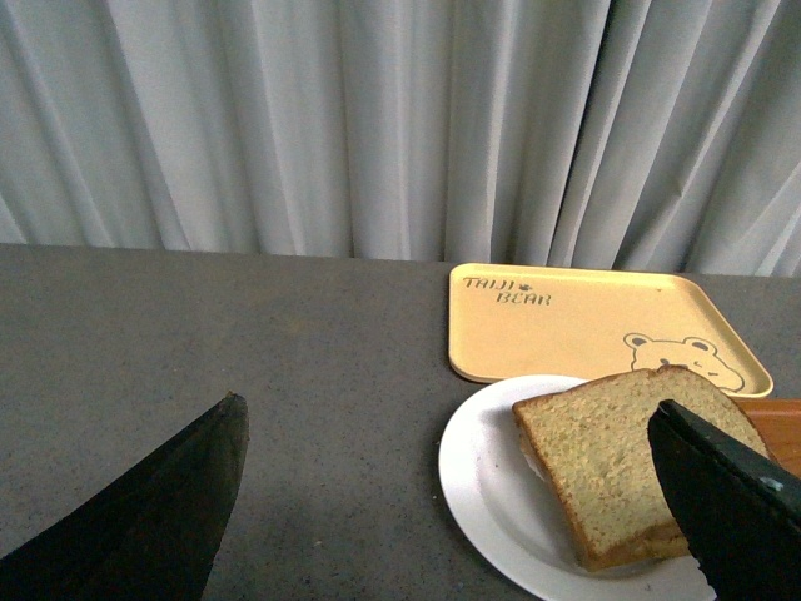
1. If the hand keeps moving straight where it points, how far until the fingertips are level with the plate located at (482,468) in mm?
Something like 185 millimetres.
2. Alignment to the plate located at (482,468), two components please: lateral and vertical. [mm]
Roughly 53 millimetres to the right and 221 millimetres down.
